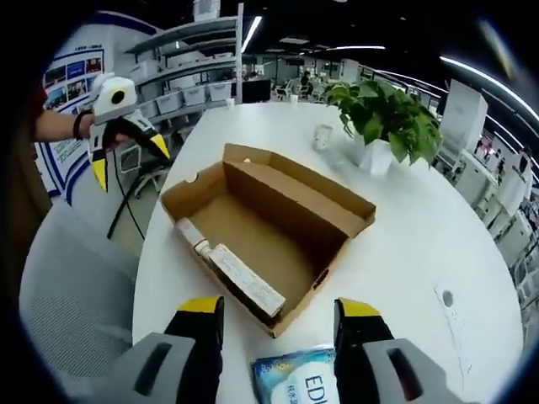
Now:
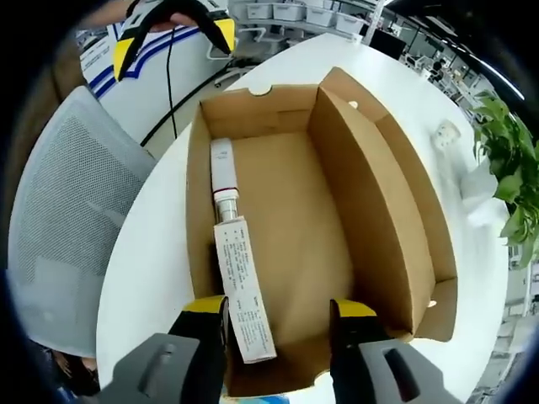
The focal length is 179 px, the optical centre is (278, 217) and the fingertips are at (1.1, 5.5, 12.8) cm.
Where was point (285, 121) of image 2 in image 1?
[213, 191]
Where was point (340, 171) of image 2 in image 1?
[260, 201]
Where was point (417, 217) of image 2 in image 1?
[324, 198]
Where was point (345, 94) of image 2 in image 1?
[240, 157]
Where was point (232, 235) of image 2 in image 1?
[221, 253]
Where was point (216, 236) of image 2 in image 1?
[212, 258]
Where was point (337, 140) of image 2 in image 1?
[249, 186]
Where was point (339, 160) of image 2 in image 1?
[256, 195]
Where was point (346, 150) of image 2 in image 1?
[257, 189]
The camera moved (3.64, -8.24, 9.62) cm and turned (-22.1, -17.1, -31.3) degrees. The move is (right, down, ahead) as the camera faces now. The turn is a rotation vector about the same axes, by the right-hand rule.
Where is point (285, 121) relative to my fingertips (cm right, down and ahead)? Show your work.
Same point in image 1: (213, 191)
Lens distortion: too large to triangulate
Depth by eye ~ 22.6 cm
Right of the camera ~ 0.9 cm
Down from the camera ~ -13.6 cm
Offset = (right, down, depth) - fingertips = (0.9, -13.6, 22.6) - (1.1, 5.5, 12.8) = (-0.2, -19.1, 9.8) cm
If I closed now, would that point be between the fingertips? no
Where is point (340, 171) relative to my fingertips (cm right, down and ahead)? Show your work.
Same point in image 1: (260, 201)
Lens distortion: too large to triangulate
Depth by eye ~ 18.9 cm
Right of the camera ~ 7.0 cm
Down from the camera ~ -5.2 cm
Offset = (right, down, depth) - fingertips = (7.0, -5.2, 18.9) - (1.1, 5.5, 12.8) = (5.9, -10.7, 6.1) cm
If I closed now, would that point be between the fingertips? no
